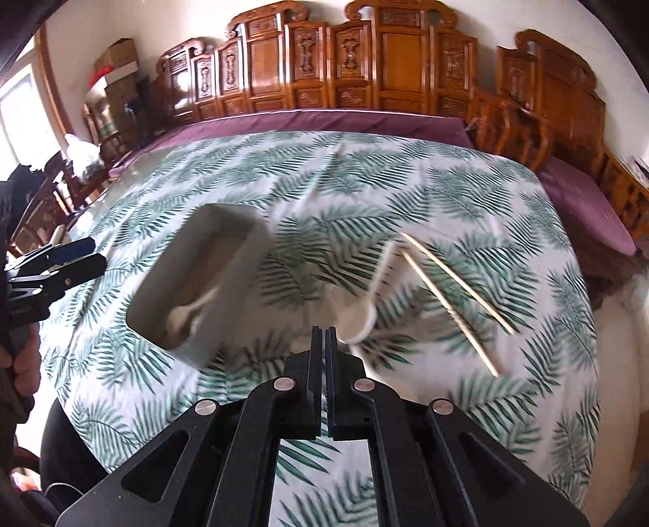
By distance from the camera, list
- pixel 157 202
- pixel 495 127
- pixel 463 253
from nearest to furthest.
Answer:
pixel 463 253 < pixel 157 202 < pixel 495 127

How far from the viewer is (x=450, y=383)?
0.20m

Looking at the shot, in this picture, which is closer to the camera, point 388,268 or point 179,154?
point 388,268

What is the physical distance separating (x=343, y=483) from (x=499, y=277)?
0.30 m

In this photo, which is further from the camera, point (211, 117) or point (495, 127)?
point (211, 117)

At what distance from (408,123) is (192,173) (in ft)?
2.66

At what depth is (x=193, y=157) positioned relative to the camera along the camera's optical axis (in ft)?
1.96

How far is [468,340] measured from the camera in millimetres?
227

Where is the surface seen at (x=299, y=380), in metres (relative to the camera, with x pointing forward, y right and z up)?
(0.084, -0.009, -0.039)

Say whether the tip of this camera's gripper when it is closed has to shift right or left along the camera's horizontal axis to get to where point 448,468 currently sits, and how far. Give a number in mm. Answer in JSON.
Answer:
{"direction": "right", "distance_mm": 31}

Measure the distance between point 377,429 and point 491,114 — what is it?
0.91 metres

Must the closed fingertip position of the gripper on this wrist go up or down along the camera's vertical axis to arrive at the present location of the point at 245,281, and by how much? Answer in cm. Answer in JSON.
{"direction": "up", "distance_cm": 2.7}

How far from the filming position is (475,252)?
0.29m

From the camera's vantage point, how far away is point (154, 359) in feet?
0.81

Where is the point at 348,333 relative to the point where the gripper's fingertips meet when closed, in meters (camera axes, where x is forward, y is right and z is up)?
(0.122, 0.025, -0.025)

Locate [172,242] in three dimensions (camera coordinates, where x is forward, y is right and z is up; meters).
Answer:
(0.294, -0.203, 0.043)

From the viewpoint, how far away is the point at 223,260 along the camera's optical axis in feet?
1.08

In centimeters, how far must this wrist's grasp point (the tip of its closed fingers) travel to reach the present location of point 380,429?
7.1

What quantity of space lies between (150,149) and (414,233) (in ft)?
5.18

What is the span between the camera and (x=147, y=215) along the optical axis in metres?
0.44

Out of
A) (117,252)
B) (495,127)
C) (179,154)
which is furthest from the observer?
(179,154)

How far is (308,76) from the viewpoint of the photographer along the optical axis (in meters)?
0.95

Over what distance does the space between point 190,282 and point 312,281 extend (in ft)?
0.57

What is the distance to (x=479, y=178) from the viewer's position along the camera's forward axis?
0.40 meters

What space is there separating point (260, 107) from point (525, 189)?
4.323ft

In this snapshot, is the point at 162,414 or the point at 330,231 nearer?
the point at 162,414

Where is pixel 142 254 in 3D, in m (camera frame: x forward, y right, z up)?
(0.367, -0.328, 0.035)
